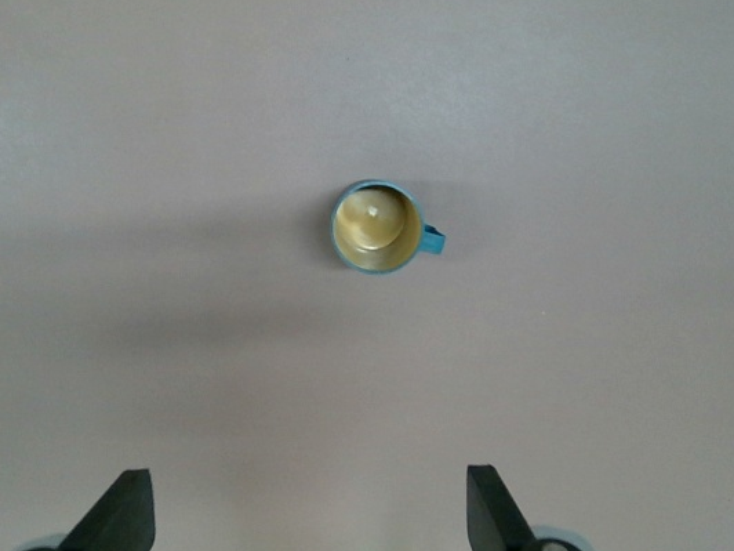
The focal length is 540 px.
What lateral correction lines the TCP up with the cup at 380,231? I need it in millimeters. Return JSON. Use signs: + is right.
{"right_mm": 50}
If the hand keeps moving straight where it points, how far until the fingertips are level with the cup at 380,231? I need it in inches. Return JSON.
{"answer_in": 15.8}
